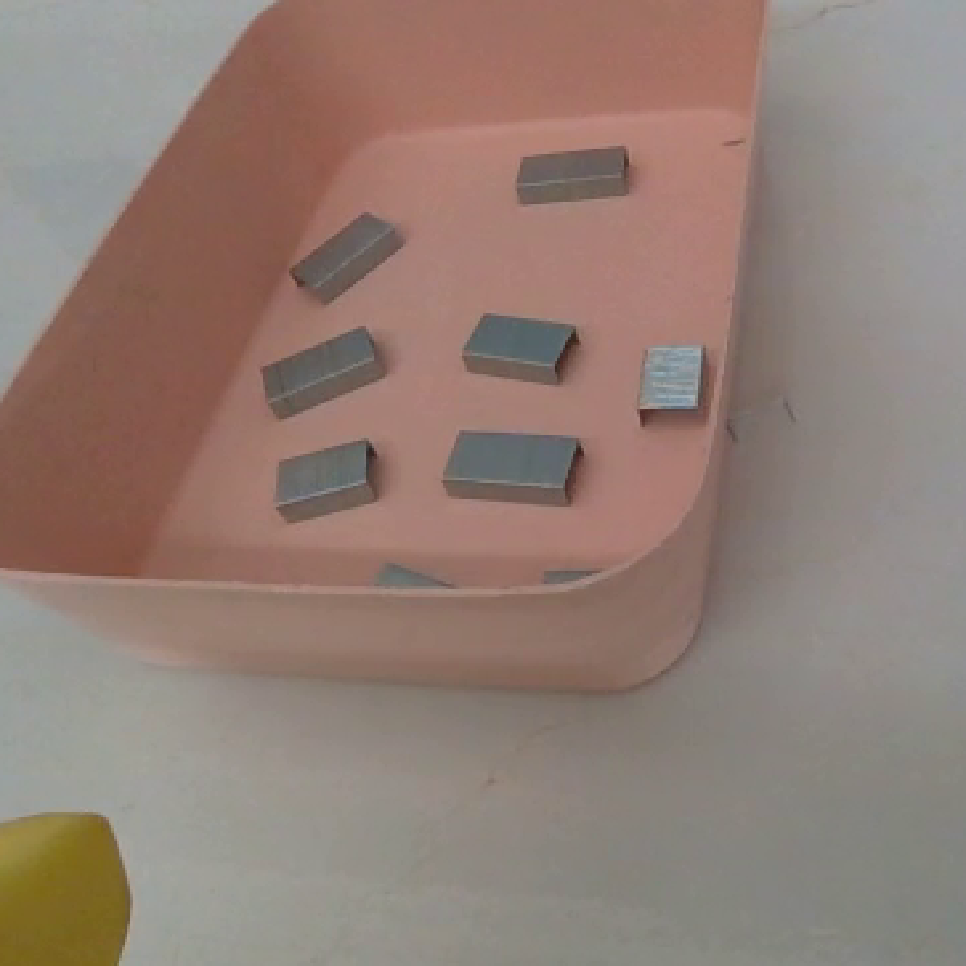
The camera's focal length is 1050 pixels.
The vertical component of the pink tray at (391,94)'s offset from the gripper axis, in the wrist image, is 4.4 centimeters up.
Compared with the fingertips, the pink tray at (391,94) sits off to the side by 6.6 centimeters to the left.
